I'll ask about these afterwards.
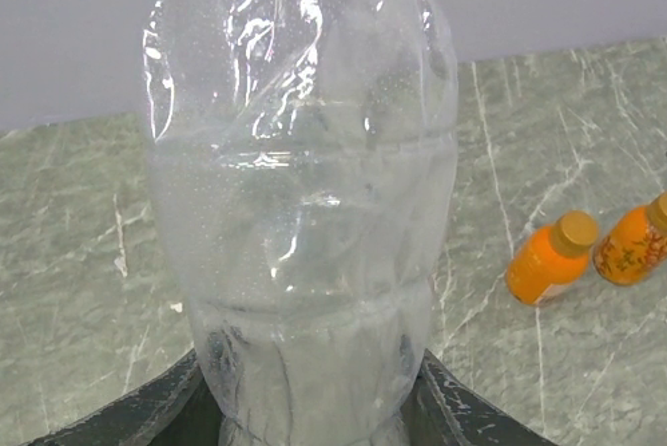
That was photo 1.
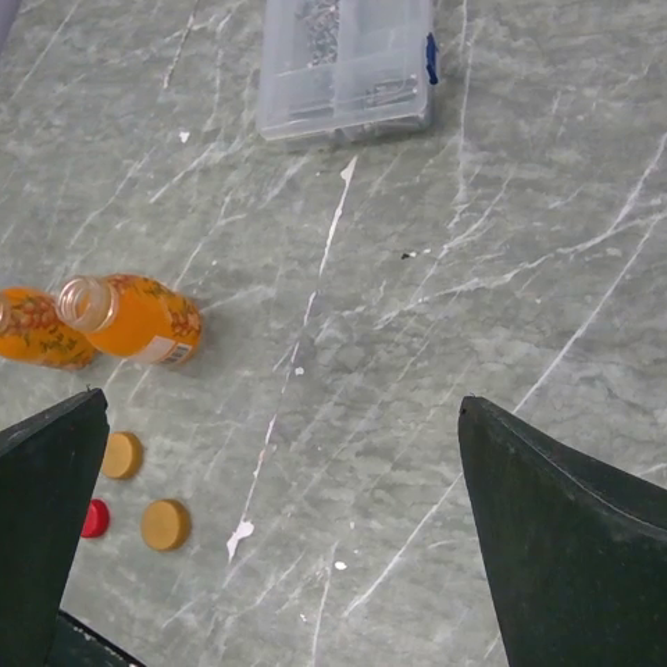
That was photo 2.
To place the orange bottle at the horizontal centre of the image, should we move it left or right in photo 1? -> Left.
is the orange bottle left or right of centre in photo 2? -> Left.
